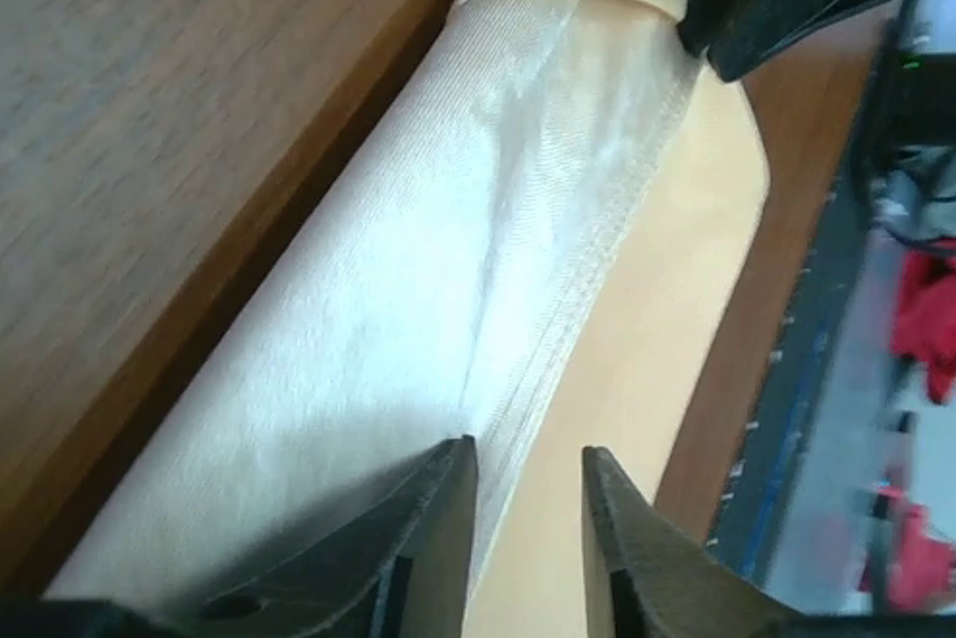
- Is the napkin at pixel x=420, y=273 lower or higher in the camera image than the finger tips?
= higher
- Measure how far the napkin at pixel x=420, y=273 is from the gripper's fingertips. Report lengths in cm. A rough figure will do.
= 4
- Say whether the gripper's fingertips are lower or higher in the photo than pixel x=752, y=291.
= lower
